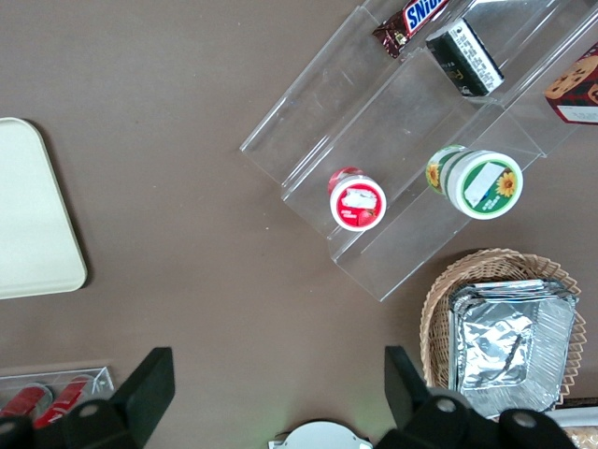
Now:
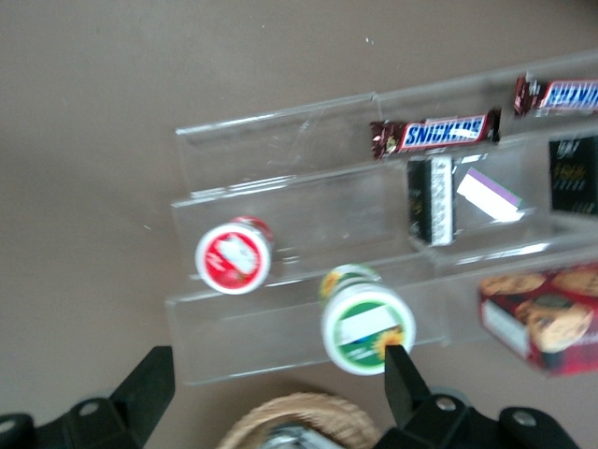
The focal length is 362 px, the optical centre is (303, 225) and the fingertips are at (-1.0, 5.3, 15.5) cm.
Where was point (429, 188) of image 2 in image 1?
[459, 53]
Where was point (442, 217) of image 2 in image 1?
[484, 67]
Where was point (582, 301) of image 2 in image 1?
out of view
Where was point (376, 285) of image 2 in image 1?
[471, 154]
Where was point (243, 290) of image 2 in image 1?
[378, 219]
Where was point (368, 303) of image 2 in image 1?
[475, 169]
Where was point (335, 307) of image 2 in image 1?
[455, 187]
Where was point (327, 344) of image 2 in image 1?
[465, 212]
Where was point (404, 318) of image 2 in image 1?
[506, 160]
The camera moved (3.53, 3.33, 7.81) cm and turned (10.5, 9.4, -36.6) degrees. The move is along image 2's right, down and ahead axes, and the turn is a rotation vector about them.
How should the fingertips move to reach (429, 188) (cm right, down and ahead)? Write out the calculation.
In image 1: (459, 53)
Lens distortion: small
With the camera's turn undone = (459, 53) rotated by (-10.5, -9.4, 36.6) degrees = (435, 227)
Parallax in y = 227 − 188 = 39 px
Pixels from centre = 227 − 225 = 2 px
Depth = (focal length × move down − pixels from centre × move ahead) ÷ parallax = (362 × 3.33 − 2 × 7.81) ÷ 39 = (1205.46 − 15.62) ÷ 39 = 1189.84 ÷ 39 = 30.5 cm
Right of the camera = (x − centre x) × depth ÷ focal length = (429 − 303) × 30.5 ÷ 362 = 10.6 cm
Down from the camera = (y − centre y) × depth ÷ focal length = (188 − 225) × 30.5 ÷ 362 = -3.1 cm
Offset = (right, down, depth) − fingertips = (10.6, -3.1, 30.5) − (-1.0, 5.3, 15.5) = (11.6, -8.4, 15.0) cm
Would closing now pinch that exact spot? no
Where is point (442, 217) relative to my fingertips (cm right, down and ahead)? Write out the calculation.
In image 1: (484, 67)
Lens distortion: small
With the camera's turn undone = (484, 67) rotated by (-10.5, -9.4, 36.6) degrees = (446, 250)
Parallax in y = 250 − 217 = 33 px
Pixels from centre = 250 − 225 = 25 px
Depth = (focal length × move down − pixels from centre × move ahead) ÷ parallax = (362 × 3.33 − 25 × 7.81) ÷ 33 = (1205.46 − 195.25) ÷ 33 = 1010.21 ÷ 33 = 30.6 cm
Right of the camera ≈ 11.9 cm
Down from the camera ≈ -0.6 cm
Offset = (right, down, depth) − fingertips = (11.9, -0.6, 30.6) − (-1.0, 5.3, 15.5) = (12.9, -5.9, 15.1) cm
Would closing now pinch that exact spot? no
